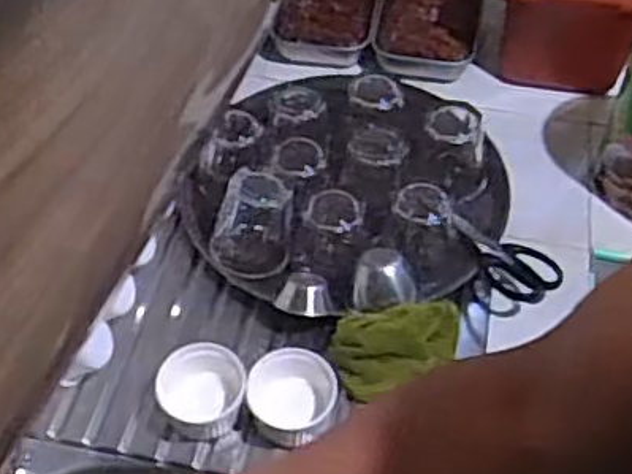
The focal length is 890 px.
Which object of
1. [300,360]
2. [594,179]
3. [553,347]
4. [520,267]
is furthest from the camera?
[594,179]

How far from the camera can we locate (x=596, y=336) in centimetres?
47.4

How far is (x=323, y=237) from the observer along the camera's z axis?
0.871 m

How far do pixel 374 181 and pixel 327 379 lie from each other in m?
0.217

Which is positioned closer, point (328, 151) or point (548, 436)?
point (548, 436)

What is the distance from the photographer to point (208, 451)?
2.588ft

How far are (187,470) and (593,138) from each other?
60.0cm

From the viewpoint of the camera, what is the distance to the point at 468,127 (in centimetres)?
95.3

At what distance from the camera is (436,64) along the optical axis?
107.2cm

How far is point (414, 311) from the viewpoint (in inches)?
32.00

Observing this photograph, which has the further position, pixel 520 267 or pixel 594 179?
pixel 594 179

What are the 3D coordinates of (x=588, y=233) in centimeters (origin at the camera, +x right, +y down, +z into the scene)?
(28.7, -0.4, 94.2)

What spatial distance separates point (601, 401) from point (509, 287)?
399 mm

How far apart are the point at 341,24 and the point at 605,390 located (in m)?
0.737

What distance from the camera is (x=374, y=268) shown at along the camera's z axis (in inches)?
32.59

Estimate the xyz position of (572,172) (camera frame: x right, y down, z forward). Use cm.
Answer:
(29.0, -7.4, 100.6)

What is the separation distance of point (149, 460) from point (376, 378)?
21.2 cm

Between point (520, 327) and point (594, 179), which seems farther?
point (594, 179)

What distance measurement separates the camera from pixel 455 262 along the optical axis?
2.908ft

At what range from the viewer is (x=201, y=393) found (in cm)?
81.8

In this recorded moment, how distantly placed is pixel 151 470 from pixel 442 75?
582 mm

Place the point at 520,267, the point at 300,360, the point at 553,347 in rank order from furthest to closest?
the point at 520,267 → the point at 300,360 → the point at 553,347

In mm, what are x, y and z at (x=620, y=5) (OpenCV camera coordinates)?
(339, -258, 983)
